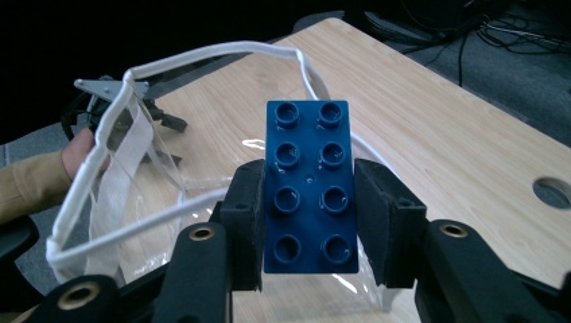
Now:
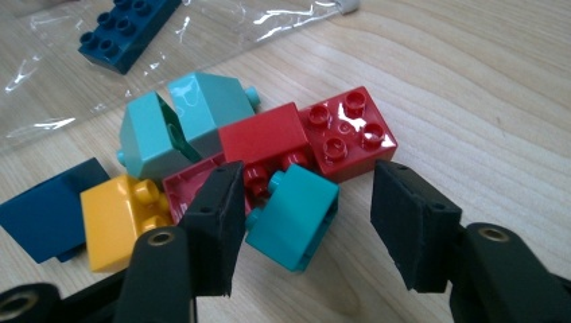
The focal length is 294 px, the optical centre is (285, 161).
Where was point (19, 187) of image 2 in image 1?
out of view
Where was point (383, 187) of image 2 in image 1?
on the gripper
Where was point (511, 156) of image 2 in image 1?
out of view
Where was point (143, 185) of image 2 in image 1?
out of view
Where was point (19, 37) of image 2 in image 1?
hidden
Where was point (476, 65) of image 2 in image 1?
out of view
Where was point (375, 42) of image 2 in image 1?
out of view
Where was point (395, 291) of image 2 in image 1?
out of view
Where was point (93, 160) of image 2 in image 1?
out of view
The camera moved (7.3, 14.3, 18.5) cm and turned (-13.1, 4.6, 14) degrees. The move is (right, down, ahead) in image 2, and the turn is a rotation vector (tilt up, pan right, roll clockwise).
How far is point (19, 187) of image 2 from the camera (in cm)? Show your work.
In image 1: out of view, so can't triangulate
Depth: about 15.5 cm
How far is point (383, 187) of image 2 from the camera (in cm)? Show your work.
In image 1: it moves with the camera, so can't triangulate
Depth: about 8.9 cm
